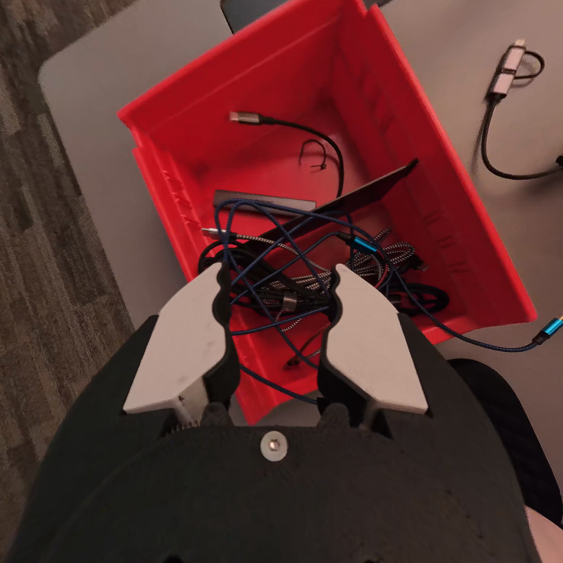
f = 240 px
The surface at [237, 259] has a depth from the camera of 20 cm.
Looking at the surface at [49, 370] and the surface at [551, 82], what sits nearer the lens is the surface at [551, 82].
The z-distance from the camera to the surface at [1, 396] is 125 cm.
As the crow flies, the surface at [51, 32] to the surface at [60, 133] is 163 cm.
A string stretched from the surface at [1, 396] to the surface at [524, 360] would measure 207 cm.
